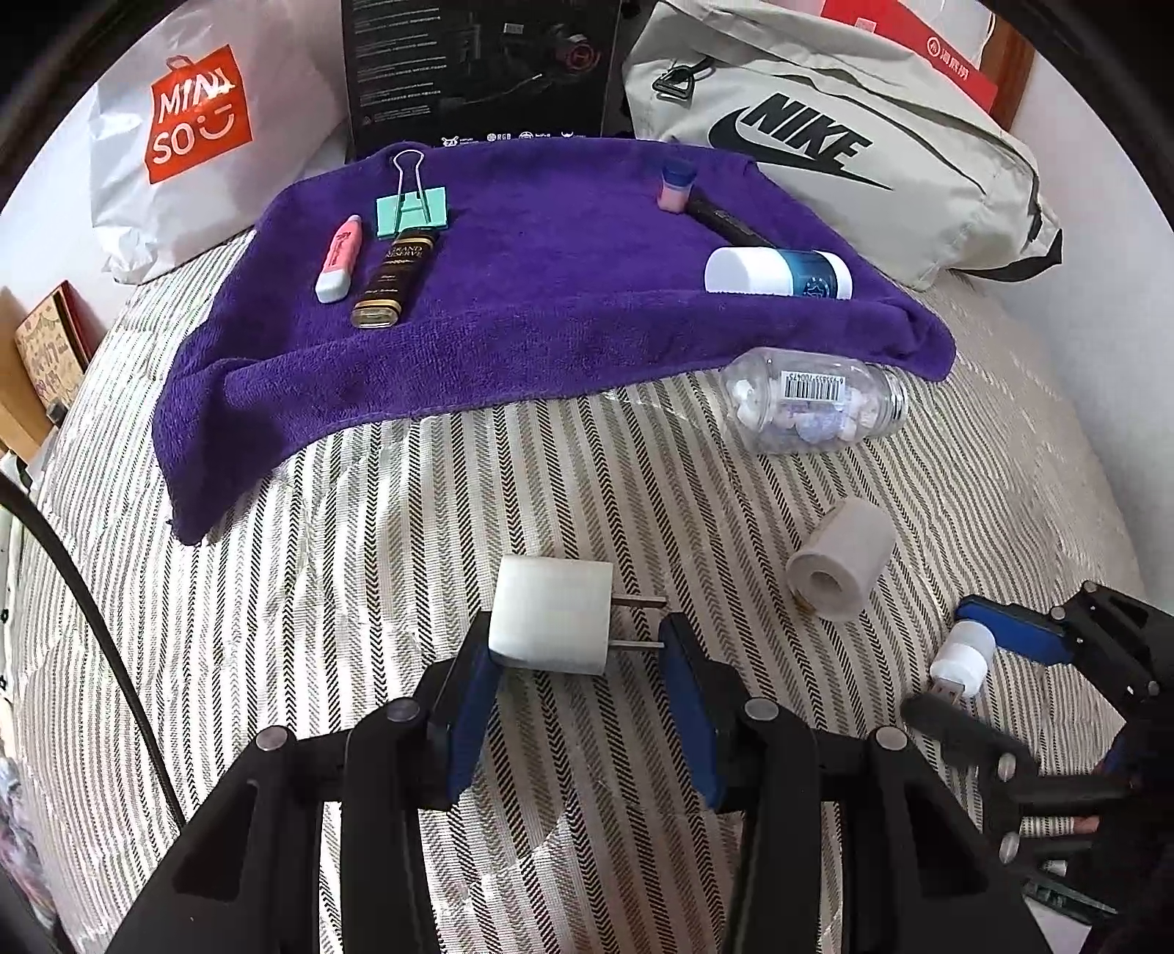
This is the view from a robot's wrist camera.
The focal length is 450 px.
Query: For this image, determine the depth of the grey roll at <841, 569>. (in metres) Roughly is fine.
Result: ~0.12 m.
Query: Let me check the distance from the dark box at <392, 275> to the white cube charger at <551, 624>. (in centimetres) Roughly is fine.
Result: ~17 cm.
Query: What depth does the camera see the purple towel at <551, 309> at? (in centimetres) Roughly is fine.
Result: ~14 cm.
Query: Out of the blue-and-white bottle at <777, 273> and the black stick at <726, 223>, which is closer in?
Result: The blue-and-white bottle.
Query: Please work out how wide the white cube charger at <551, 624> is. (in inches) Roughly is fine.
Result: ~1 in.
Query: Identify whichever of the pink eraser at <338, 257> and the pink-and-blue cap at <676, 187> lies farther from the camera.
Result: The pink-and-blue cap.
